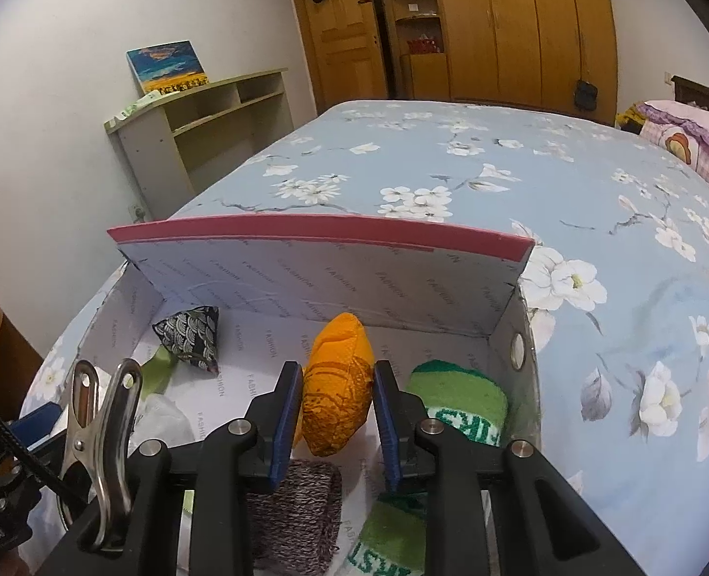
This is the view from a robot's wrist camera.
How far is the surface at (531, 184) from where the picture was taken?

35.9 cm

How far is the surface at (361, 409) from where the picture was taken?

10.8 cm

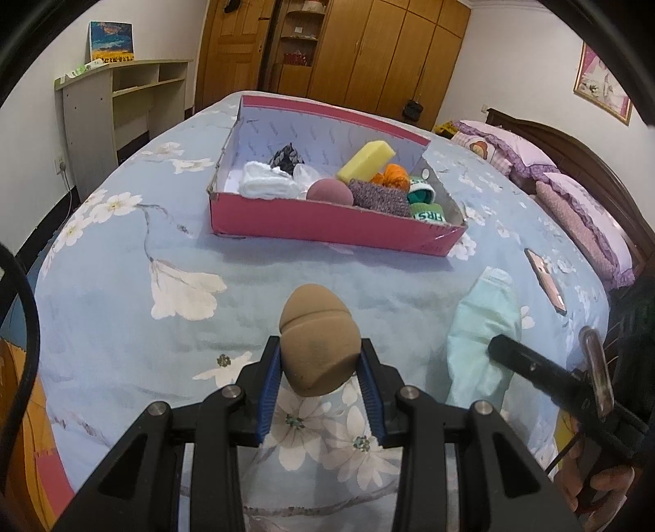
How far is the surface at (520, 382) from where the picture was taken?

18.6 cm

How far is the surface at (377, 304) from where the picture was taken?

21.1 cm

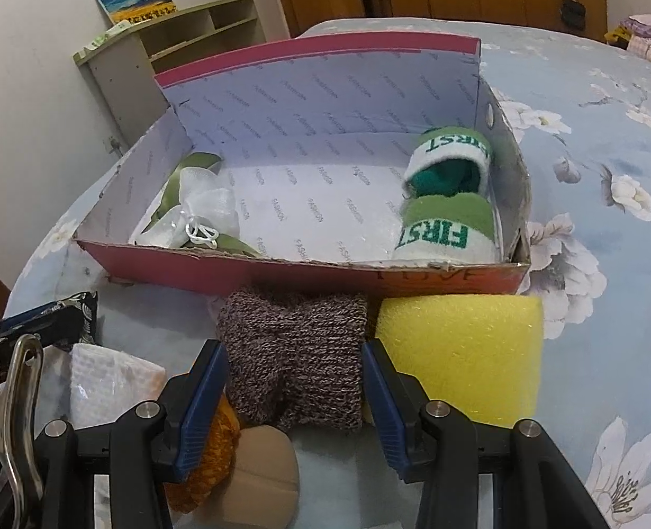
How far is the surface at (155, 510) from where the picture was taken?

4.2 cm

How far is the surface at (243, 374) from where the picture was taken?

11.9 cm

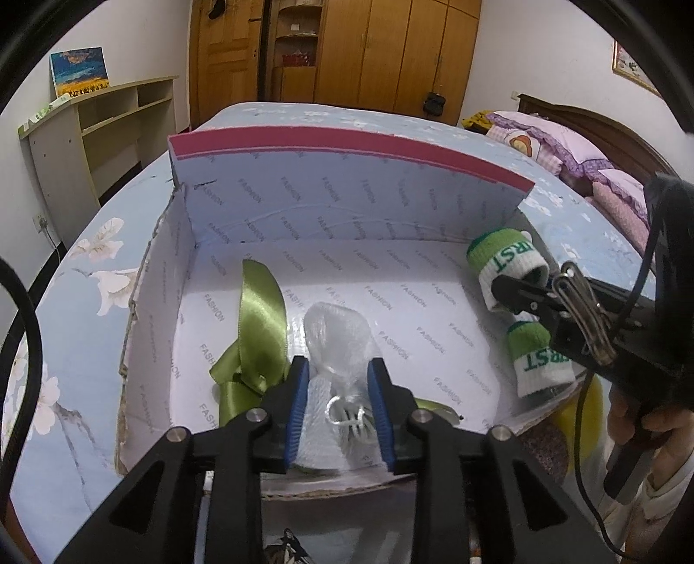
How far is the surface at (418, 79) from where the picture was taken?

195.5 cm

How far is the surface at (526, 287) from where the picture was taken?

13.9 cm

